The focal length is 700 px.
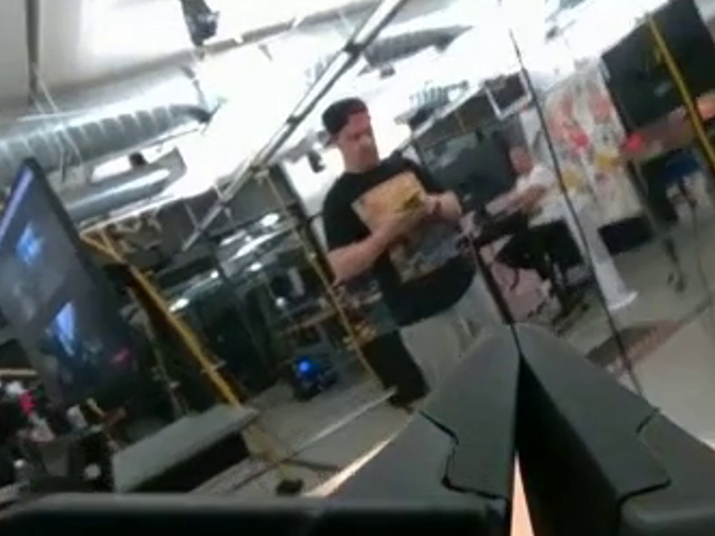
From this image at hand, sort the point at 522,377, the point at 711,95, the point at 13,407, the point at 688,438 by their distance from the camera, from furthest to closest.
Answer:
the point at 711,95, the point at 13,407, the point at 522,377, the point at 688,438

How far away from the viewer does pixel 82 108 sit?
4.579m

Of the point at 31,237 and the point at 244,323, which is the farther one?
the point at 244,323

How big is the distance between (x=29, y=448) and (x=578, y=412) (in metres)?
0.570

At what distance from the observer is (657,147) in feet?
9.607

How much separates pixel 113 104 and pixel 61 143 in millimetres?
392

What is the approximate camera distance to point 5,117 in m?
4.448

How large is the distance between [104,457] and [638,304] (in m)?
4.025

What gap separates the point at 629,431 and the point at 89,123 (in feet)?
16.182

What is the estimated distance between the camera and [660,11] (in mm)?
2469

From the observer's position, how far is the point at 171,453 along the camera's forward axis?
1241mm

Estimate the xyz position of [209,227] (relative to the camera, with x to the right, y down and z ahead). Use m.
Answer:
(-1.042, -0.305, 5.269)

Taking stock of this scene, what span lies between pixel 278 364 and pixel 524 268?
6.127 ft

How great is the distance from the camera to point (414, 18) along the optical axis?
494.2 centimetres

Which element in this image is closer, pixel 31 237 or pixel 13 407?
pixel 13 407

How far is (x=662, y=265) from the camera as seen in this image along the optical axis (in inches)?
173.40

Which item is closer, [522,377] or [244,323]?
[522,377]

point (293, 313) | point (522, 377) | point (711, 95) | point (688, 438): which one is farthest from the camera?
point (293, 313)

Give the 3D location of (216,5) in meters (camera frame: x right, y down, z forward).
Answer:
(-0.823, -1.569, 4.236)

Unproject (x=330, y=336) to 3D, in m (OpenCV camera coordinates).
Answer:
(-0.166, 0.481, 5.051)

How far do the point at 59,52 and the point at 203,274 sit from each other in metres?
1.774

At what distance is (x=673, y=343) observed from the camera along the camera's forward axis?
3275 millimetres

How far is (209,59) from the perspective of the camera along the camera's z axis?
5.008 m
